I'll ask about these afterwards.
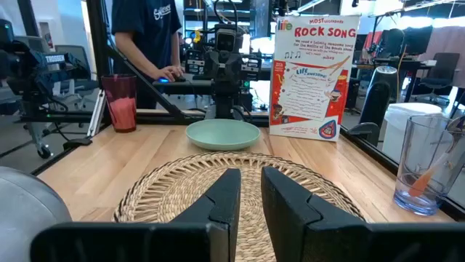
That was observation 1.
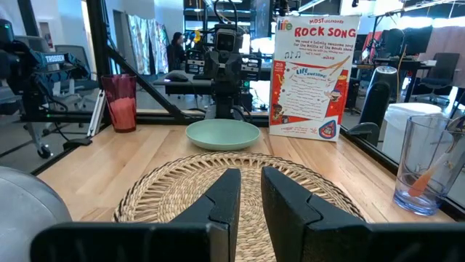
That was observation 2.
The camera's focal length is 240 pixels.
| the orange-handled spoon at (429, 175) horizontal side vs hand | Right |
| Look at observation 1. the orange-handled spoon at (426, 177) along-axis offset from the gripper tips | 21 cm |
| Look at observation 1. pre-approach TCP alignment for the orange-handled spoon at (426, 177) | Right by 29 cm, down by 13 cm |
